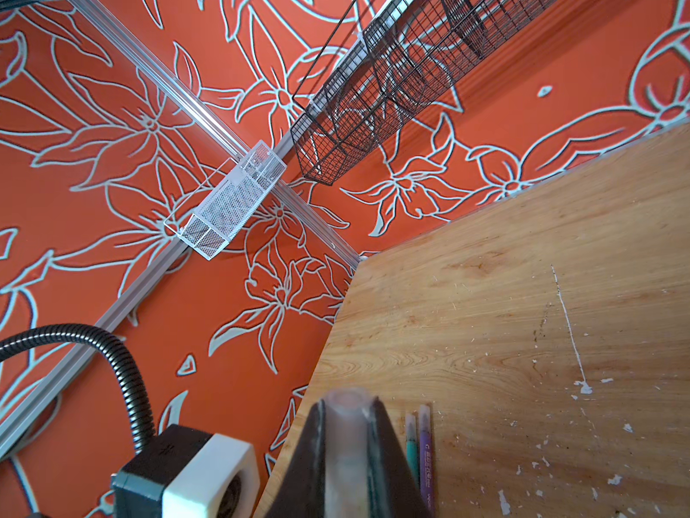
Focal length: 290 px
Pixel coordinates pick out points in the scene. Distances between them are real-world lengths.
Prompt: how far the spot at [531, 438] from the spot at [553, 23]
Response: 51.9cm

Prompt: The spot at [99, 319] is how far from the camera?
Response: 53.0cm

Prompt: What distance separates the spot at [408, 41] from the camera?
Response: 48.1cm

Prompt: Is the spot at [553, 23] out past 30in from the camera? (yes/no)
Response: No

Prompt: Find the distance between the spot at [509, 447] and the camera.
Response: 32.7cm

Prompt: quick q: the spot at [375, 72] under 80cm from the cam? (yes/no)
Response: Yes

